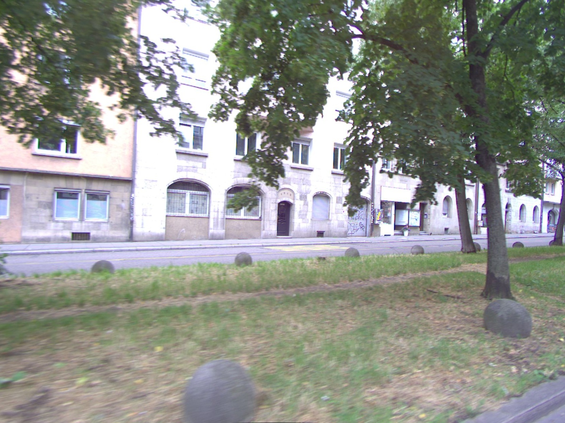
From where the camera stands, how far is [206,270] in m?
8.03

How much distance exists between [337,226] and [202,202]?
9365mm

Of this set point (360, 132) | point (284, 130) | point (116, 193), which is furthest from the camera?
point (116, 193)

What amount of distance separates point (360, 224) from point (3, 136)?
20628mm

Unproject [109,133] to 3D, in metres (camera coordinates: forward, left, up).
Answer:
(6.07, 3.03, 1.33)

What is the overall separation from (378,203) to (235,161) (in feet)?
37.6

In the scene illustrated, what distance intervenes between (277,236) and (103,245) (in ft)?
30.9

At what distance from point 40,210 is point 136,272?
1062cm

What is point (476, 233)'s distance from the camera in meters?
28.4

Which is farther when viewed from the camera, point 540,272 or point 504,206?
point 504,206

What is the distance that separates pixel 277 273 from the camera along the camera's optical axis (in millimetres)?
7718

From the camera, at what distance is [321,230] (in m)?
22.9

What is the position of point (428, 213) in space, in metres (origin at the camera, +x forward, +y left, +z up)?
(28.72, -12.01, -0.12)

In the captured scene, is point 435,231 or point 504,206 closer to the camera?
point 435,231

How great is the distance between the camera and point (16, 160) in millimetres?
14353

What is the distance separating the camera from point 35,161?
48.2ft

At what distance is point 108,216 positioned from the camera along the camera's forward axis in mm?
16126

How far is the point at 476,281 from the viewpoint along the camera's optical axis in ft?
23.1

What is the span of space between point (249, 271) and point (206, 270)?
98 cm

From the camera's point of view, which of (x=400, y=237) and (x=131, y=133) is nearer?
(x=131, y=133)

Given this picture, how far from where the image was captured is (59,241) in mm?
14887

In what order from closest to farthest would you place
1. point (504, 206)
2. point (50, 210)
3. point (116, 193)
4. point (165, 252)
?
point (165, 252) < point (50, 210) < point (116, 193) < point (504, 206)

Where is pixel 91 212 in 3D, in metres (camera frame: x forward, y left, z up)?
(15.99, 8.85, -0.04)
